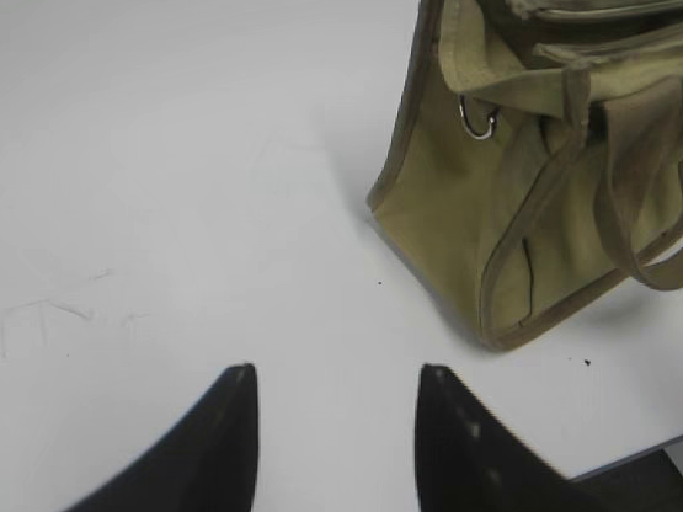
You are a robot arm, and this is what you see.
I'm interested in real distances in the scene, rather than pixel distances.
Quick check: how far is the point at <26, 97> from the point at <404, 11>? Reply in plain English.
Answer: About 301 mm.
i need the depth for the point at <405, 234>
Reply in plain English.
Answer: Around 350 mm.
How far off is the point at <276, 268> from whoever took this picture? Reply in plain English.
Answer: I'd say 323 mm.
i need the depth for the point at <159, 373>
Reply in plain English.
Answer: It's roughly 281 mm from the lens.
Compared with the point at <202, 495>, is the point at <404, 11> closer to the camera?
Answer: No.
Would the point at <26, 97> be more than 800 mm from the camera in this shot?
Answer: No.
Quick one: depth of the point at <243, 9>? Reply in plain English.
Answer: The depth is 494 mm.
